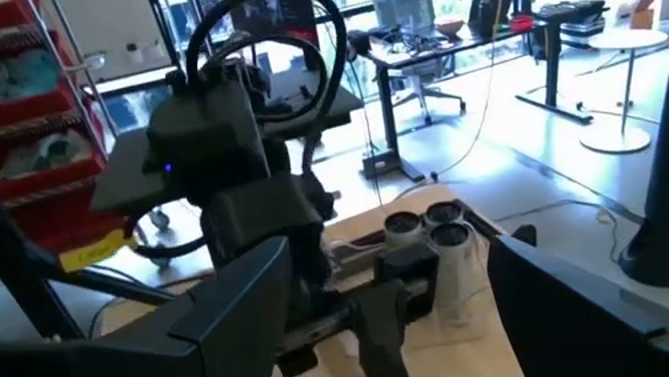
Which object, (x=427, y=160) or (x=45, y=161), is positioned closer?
(x=45, y=161)

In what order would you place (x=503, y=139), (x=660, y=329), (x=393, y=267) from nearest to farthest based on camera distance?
(x=660, y=329) < (x=393, y=267) < (x=503, y=139)

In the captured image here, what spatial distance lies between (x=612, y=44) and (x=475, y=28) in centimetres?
77.9

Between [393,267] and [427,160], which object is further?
[427,160]

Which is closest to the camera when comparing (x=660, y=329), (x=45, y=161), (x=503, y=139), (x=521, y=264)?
(x=660, y=329)

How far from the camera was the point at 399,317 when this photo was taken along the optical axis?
0.756ft

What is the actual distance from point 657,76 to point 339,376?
4059mm

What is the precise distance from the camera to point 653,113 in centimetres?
288.7

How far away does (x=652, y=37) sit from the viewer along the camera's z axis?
2368mm

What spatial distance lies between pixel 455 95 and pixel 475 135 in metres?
0.682

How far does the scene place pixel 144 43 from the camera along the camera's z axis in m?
2.663

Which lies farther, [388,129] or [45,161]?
[388,129]

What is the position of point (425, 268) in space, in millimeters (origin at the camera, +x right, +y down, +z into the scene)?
(55, 48, 260)

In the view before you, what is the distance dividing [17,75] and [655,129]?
3649 millimetres

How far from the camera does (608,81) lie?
3472 millimetres

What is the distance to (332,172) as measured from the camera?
10.107 feet

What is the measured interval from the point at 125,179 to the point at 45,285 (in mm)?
655

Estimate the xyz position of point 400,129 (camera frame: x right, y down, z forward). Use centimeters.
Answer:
(53.3, -47.2, 345.0)

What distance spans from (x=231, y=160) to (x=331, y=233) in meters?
0.717

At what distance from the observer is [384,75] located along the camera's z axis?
8.787 ft

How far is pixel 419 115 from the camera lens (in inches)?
141.31

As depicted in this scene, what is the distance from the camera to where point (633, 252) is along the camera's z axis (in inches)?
67.78

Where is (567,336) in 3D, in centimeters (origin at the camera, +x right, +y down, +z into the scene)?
(4.0, 2.5, 7.2)
